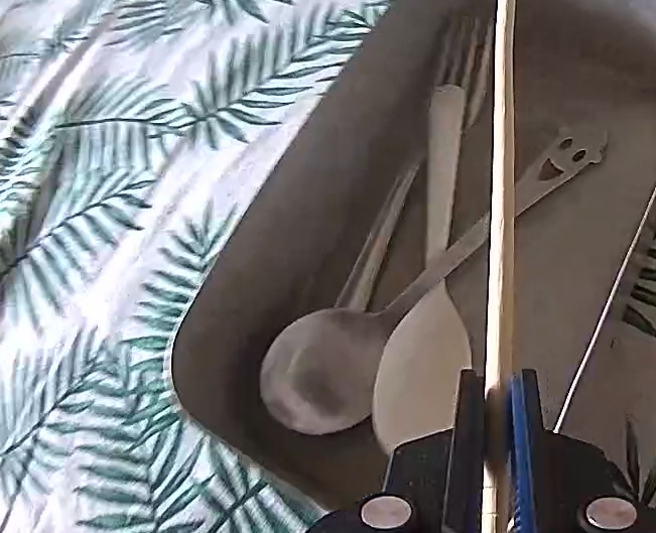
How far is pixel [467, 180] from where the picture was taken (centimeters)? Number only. 23.9
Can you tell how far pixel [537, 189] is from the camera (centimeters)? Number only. 22.8
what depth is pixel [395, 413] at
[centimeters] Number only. 19.7
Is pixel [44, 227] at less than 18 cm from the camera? no
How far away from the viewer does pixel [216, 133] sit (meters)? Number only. 0.312
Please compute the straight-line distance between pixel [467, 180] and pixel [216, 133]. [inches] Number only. 5.5
